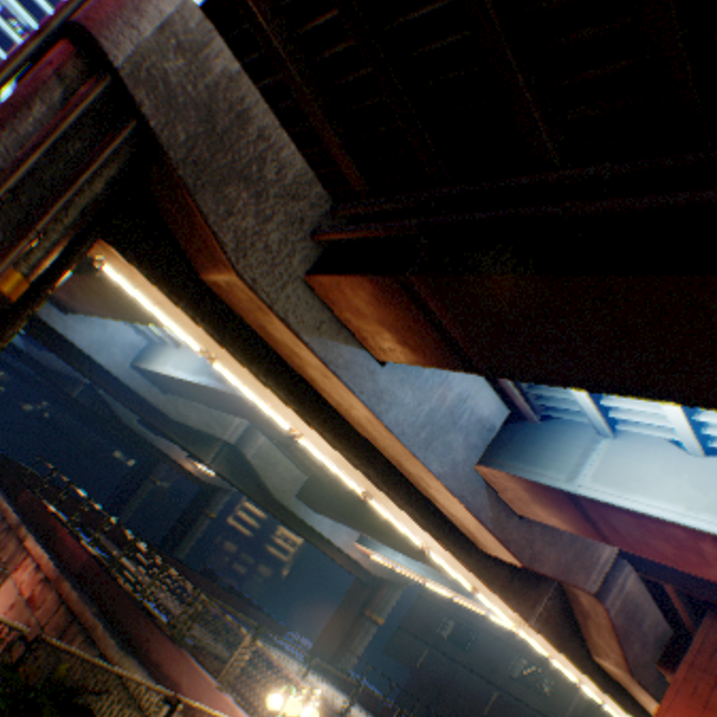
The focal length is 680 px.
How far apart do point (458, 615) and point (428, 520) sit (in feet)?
129

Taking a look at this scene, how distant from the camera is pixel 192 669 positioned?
575 inches

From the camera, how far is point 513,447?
13.5 meters

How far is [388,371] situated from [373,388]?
43 centimetres

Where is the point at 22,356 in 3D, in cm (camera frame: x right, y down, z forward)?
(-2542, 38, 5482)

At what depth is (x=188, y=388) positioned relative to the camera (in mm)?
28031

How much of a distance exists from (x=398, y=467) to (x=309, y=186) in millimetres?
6055

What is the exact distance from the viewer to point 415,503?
1489 cm

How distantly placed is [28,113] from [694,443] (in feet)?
34.4

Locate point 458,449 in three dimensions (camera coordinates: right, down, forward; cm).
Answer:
(205, 191, 1351)

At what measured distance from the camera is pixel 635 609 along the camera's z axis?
59.5ft

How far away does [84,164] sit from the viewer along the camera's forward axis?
965 cm

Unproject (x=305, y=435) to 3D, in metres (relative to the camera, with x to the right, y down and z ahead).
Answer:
(-1.05, 1.67, 14.07)

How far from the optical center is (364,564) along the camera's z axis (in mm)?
40317

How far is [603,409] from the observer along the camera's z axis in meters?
11.9

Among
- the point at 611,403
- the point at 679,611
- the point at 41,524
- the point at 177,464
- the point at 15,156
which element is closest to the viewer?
the point at 15,156

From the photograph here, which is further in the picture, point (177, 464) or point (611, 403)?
point (177, 464)

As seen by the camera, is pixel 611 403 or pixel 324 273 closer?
pixel 324 273

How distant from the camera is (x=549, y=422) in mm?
13359

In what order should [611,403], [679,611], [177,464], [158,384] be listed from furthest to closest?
[177,464] > [158,384] > [679,611] > [611,403]

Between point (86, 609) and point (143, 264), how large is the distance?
11.8 m

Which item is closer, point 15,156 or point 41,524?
point 15,156

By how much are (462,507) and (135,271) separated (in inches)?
301
